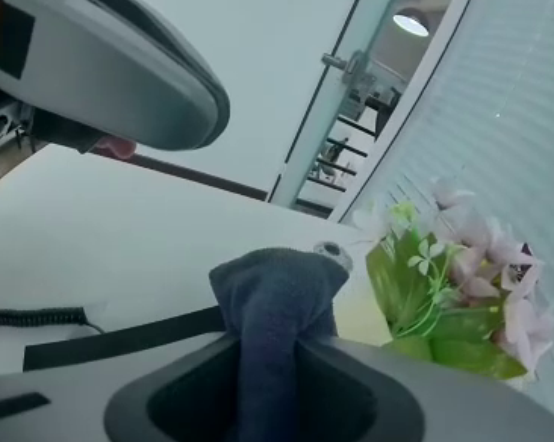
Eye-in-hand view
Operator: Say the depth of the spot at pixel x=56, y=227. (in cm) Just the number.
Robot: 19.7
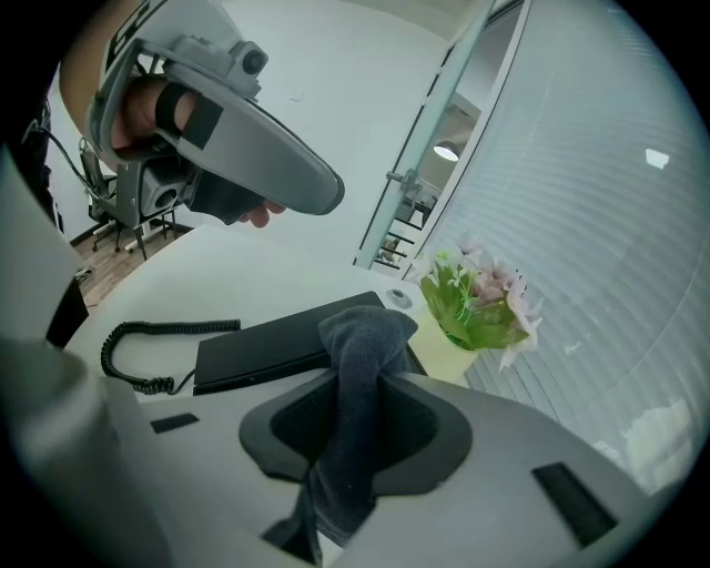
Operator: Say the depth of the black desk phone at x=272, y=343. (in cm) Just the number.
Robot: 13.1
